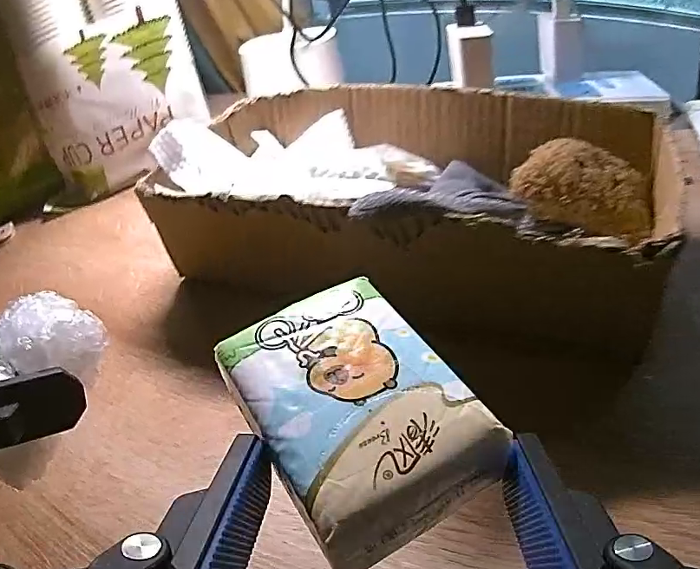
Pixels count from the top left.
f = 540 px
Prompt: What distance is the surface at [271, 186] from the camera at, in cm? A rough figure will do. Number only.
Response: 29

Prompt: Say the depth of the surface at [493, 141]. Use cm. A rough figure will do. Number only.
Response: 29

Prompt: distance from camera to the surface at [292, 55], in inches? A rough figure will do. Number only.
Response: 17

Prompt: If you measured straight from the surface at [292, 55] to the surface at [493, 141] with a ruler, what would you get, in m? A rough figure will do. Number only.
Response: 0.22

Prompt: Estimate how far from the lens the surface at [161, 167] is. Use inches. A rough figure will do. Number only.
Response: 11

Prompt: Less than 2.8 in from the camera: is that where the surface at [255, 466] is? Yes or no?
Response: no

